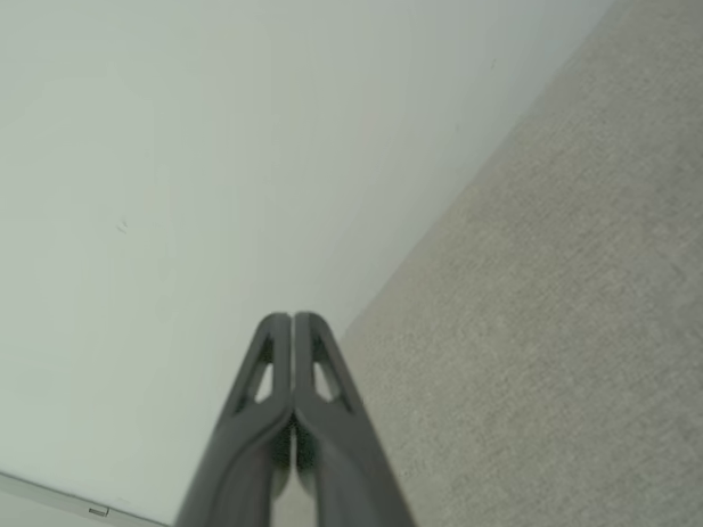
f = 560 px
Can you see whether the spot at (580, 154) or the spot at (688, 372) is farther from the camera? the spot at (580, 154)
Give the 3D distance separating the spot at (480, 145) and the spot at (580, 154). roughly 34.2cm
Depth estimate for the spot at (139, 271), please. roughly 72.2cm
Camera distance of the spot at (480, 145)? roughly 64.7cm
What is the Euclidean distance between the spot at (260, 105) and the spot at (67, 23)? roughly 21.6cm
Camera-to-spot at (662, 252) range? roughly 23.4cm
